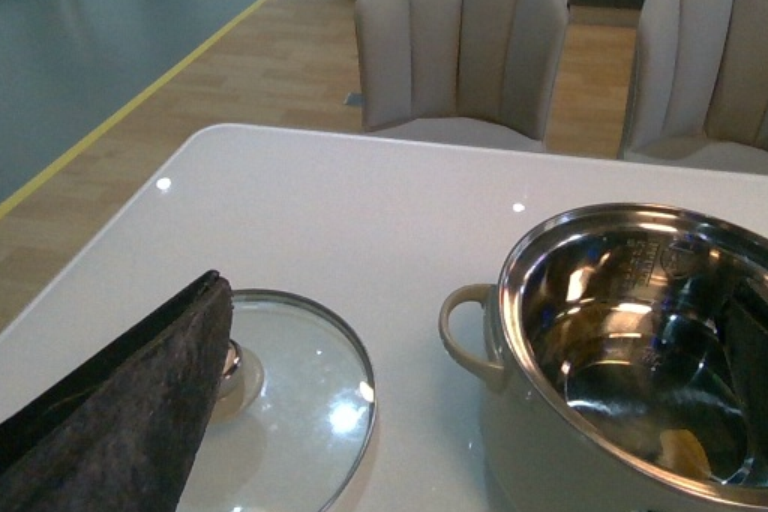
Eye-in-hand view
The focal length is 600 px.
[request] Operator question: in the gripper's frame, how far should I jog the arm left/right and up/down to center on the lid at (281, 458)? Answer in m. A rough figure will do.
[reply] left by 0.11 metres; down by 0.33 metres
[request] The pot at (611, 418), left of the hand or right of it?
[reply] right
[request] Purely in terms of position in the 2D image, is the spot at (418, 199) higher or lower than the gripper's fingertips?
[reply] higher
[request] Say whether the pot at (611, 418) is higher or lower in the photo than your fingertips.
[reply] lower
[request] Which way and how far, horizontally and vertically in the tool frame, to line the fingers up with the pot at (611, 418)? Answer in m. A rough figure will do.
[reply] right by 0.13 metres; down by 0.30 metres
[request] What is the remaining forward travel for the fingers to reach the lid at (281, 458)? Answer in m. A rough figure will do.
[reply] 0.19 metres
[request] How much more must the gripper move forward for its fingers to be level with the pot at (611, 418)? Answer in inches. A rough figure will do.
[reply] 8 inches
